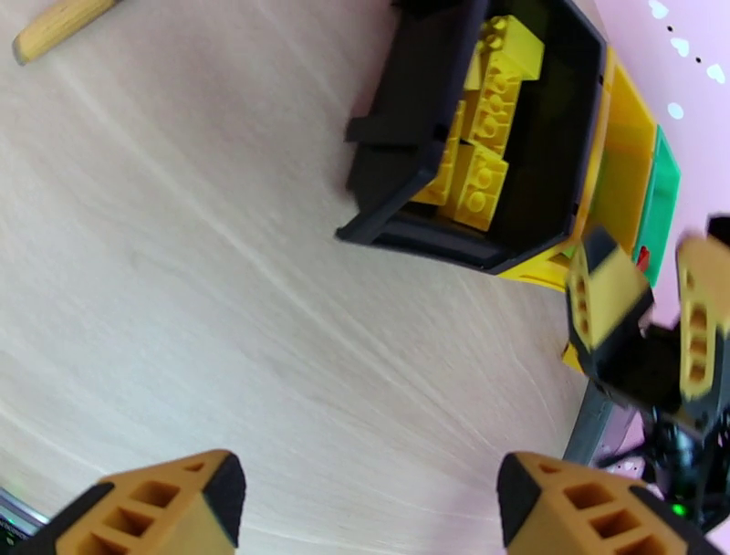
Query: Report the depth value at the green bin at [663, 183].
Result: 318 millimetres
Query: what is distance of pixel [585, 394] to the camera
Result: 506 millimetres
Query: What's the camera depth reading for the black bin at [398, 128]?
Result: 153 millimetres
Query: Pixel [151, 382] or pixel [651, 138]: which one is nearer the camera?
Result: pixel [151, 382]
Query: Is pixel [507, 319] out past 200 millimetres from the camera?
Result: yes
